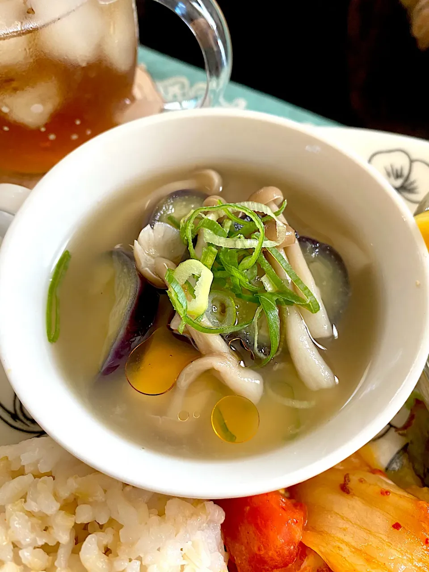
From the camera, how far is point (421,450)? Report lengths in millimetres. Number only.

228

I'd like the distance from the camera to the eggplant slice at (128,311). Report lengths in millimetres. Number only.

210

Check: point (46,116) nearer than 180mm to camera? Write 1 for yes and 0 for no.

0

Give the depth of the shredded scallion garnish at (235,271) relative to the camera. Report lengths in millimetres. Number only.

206

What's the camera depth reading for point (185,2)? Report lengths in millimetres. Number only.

241

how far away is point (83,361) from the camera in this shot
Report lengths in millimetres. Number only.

216

